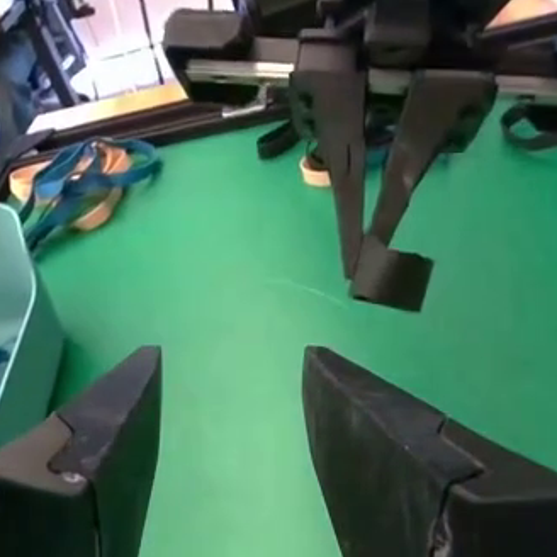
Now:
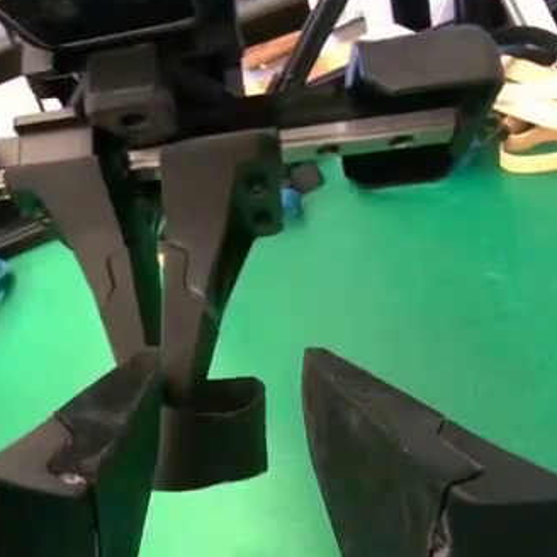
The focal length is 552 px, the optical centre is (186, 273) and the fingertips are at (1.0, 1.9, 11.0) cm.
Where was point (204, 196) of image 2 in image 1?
[436, 113]
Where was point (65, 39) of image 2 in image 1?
out of view
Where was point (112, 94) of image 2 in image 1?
[390, 30]
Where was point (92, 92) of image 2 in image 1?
[375, 26]
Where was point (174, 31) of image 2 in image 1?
out of view
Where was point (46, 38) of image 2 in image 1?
out of view
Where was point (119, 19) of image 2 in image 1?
out of view
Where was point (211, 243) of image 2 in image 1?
[426, 149]
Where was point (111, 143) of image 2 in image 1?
[363, 60]
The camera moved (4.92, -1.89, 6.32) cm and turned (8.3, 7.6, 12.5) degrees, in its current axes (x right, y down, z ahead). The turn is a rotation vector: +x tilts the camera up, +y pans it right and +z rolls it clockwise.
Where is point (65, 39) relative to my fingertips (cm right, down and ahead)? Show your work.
Match in image 1: out of view, so can't triangulate
Depth ≈ 14.1 cm
Right of the camera = (x - centre x) · depth / focal length = (65 - 186) · 14.1 / 552 = -3.1 cm
Down from the camera = (y - centre y) · depth / focal length = (39 - 273) · 14.1 / 552 = -6.0 cm
Offset = (right, down, depth) - fingertips = (-3.1, -6.0, 14.1) - (1.0, 1.9, 11.0) = (-4.1, -7.9, 3.1) cm
If I closed now, would that point be between the fingertips? no
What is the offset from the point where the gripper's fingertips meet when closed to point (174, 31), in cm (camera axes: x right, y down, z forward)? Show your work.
Match in image 1: out of view, so can't triangulate
Depth ≈ 14.1 cm
Right of the camera = (x - centre x) · depth / focal length = (174 - 186) · 14.1 / 552 = -0.3 cm
Down from the camera = (y - centre y) · depth / focal length = (31 - 273) · 14.1 / 552 = -6.2 cm
Offset = (right, down, depth) - fingertips = (-0.3, -6.2, 14.1) - (1.0, 1.9, 11.0) = (-1.3, -8.1, 3.1) cm
If I closed now, would that point be between the fingertips? no
